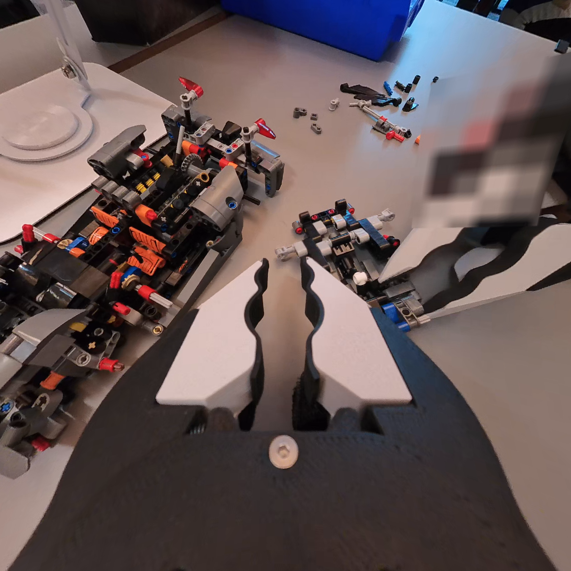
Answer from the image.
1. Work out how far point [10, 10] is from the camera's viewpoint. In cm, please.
75.4
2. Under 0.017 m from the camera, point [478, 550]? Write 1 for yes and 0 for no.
0
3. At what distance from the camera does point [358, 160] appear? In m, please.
0.263
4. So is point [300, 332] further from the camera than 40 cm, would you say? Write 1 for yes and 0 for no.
0
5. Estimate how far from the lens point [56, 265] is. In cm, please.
14.0
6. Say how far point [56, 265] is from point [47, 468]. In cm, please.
11.5
